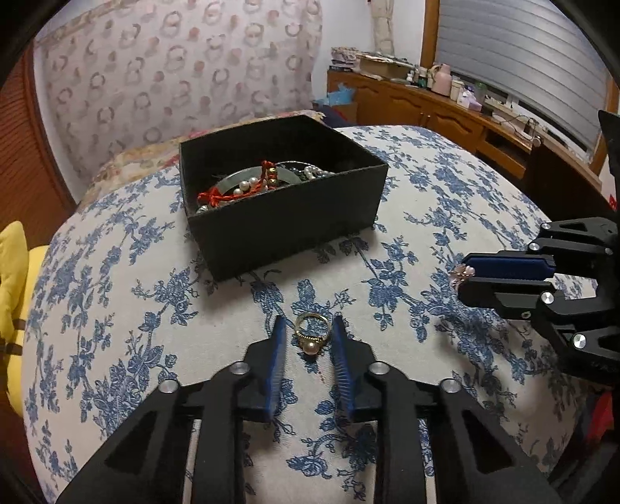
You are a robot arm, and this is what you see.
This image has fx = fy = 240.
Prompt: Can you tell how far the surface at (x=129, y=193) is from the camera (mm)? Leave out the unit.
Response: 227

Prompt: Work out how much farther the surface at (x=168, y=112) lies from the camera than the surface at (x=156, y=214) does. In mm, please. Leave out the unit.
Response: 1140

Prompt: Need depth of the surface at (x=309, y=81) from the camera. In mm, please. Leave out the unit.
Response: 1657

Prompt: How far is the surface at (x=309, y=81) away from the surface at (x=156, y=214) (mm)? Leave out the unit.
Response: 2148

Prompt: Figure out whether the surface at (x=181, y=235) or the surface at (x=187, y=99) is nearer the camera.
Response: surface at (x=181, y=235)

